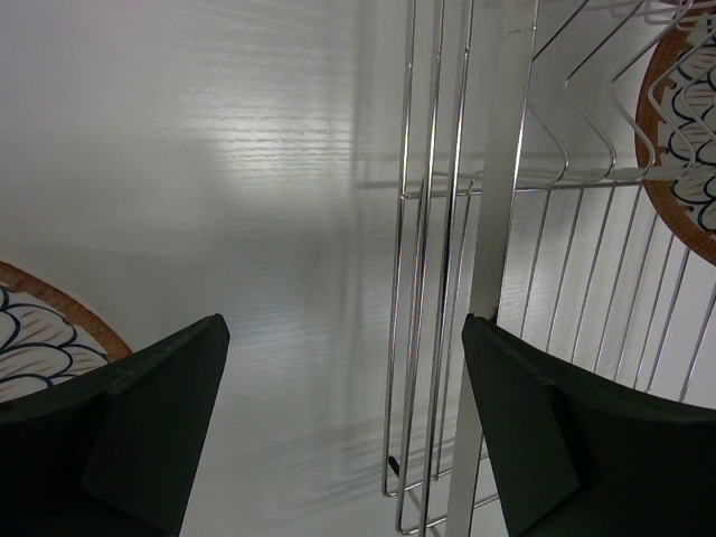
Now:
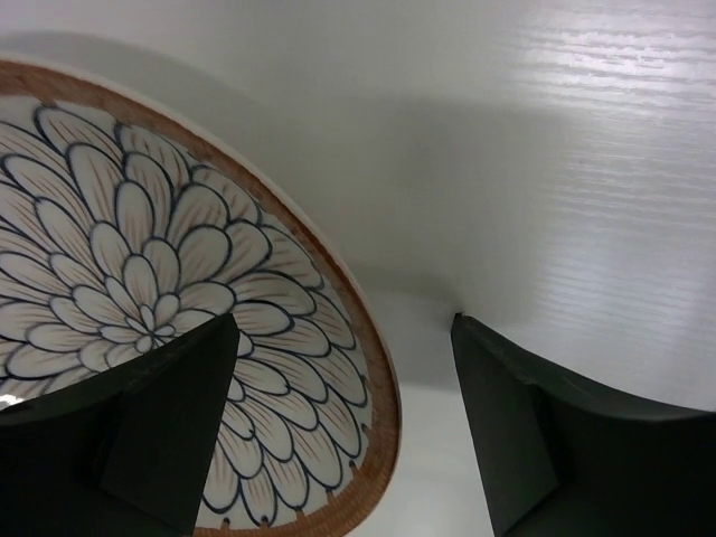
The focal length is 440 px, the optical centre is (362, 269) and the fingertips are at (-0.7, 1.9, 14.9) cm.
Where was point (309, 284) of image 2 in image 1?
[62, 341]
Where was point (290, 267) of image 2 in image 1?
[40, 335]
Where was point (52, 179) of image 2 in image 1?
out of view
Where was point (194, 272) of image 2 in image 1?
out of view
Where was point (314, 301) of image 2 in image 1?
[70, 355]
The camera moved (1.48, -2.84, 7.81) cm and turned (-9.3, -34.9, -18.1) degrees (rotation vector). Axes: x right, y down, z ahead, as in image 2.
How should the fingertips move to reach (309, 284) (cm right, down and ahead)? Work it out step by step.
Match in image 1: (62, 341)
Lens distortion: small
Corrected for the turn = (62, 341) rotated by (9.3, 34.9, 18.1) degrees = (368, 221)
Disparity in y = 221 - 284 = -63 px
Pixels from centre = 221 - 269 = -48 px
Depth = (focal length × move down - pixels from centre × move ahead) / disparity = (440 × (-2.84) - (-48) × 7.81) / (-63) = (-1249.6 - (-374.88)) / (-63) = -874.72 / (-63) = 13.9 cm
Right of the camera = (x - centre x) × depth / focal length = (309 - 362) × 13.9 / 440 = -1.7 cm
Down from the camera = (y - centre y) × depth / focal length = (284 - 269) × 13.9 / 440 = 0.5 cm
Offset = (right, down, depth) - fingertips = (-1.7, 0.5, 13.9) - (-0.7, 1.9, 14.9) = (-1.0, -1.4, -1.0) cm
Is that point where the fingertips would close? maybe
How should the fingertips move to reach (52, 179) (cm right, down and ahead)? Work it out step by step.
Match in image 1: out of view, so can't triangulate
Estimated depth ≈ 14.2 cm
Right of the camera ≈ -10.2 cm
Down from the camera ≈ -2.9 cm
Offset = (right, down, depth) - fingertips = (-10.2, -2.9, 14.2) - (-0.7, 1.9, 14.9) = (-9.5, -4.8, -0.7) cm
Is that point where the fingertips would close? no
